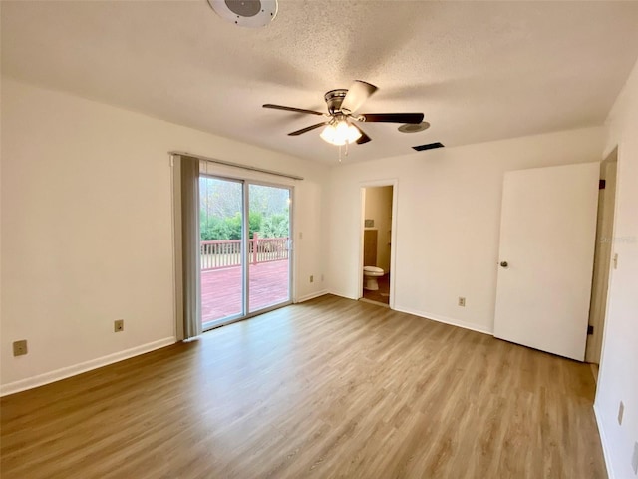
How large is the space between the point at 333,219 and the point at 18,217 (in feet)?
12.5

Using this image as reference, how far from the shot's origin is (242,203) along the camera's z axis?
351 cm

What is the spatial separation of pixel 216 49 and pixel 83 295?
7.58 ft

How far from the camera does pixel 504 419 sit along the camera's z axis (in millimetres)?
1833

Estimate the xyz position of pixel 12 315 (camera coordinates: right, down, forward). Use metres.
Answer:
(-2.33, 0.58, 1.99)

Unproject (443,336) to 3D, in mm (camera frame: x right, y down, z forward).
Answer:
(1496, 1171, 3152)

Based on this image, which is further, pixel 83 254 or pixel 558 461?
pixel 83 254

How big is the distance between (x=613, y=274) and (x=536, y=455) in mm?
1340

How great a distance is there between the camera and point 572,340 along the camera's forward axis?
8.64 ft

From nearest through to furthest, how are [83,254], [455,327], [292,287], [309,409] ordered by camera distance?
[309,409] → [83,254] → [455,327] → [292,287]

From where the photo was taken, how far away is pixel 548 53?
4.93 feet

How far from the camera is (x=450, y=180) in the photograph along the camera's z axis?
3.48 meters

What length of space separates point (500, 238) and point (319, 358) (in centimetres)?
246

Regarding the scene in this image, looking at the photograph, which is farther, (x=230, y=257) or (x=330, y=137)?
(x=230, y=257)

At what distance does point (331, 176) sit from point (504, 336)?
3457 mm

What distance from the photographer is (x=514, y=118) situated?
8.02 ft

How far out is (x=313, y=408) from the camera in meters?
1.90

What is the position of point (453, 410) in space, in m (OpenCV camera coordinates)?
(0.98, 1.25, 1.92)

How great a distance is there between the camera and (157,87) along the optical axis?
6.57 feet

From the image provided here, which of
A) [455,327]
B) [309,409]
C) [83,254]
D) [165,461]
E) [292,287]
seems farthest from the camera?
[292,287]

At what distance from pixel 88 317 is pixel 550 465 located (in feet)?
11.6

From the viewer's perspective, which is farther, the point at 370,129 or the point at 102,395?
the point at 370,129

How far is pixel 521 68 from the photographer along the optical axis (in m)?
1.66
